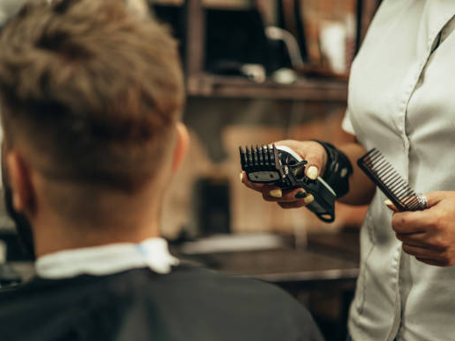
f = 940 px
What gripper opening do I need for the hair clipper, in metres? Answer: Approx. 0.06 m.
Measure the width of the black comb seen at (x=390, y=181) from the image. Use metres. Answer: Approx. 0.04 m.
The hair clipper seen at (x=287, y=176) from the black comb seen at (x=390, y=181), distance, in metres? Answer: Approx. 0.16 m.
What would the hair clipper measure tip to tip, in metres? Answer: Approx. 0.17 m.
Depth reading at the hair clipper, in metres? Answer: Approx. 1.46 m.
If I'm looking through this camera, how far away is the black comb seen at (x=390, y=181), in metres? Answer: Approx. 1.39 m.
